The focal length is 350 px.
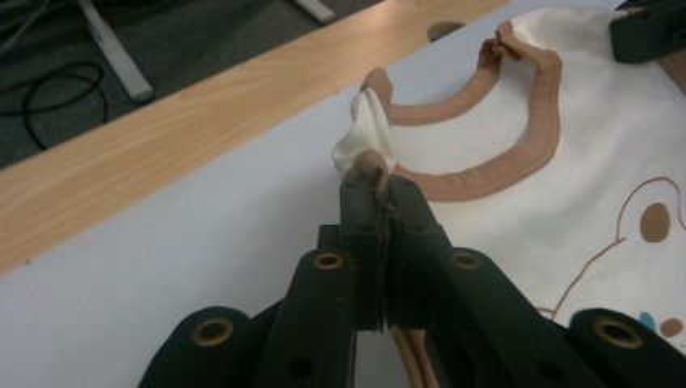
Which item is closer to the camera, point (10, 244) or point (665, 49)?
point (665, 49)

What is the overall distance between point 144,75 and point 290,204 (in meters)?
1.305

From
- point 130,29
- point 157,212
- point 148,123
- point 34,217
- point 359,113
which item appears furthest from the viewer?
point 130,29

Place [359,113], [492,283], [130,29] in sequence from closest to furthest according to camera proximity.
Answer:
[492,283], [359,113], [130,29]

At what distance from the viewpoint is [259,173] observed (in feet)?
0.677

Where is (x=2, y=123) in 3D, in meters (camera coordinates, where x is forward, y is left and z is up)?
(1.088, 1.062, 0.221)

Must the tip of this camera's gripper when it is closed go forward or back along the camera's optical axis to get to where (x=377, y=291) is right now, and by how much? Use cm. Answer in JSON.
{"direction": "back", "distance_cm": 3.2}

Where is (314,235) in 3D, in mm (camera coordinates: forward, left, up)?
(181, 15, -21)

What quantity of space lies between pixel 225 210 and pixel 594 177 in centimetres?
17.5

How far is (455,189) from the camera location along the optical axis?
123 mm

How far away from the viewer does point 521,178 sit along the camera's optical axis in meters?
0.132

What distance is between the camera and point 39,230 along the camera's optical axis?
0.207m

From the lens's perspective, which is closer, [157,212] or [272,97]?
[157,212]

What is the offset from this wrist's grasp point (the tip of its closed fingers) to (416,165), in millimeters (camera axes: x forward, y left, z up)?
(24, -18, 13)

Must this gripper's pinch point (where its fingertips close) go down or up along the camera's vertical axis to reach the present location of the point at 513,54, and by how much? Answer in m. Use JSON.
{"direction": "up", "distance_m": 0.070}

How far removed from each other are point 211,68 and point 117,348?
4.201 ft

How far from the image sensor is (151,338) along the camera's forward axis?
154mm

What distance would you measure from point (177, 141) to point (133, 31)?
146.0 cm

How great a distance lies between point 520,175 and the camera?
133 millimetres

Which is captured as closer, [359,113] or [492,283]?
[492,283]

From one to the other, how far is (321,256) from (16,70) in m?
1.681

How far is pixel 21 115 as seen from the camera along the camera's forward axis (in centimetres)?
111.0

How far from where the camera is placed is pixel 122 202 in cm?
21.9

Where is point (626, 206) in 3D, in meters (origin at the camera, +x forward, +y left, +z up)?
(0.155, -0.126, -0.005)

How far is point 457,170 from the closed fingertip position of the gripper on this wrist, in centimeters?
4.5

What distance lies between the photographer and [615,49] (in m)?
0.161

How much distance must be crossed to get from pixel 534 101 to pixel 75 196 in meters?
0.269
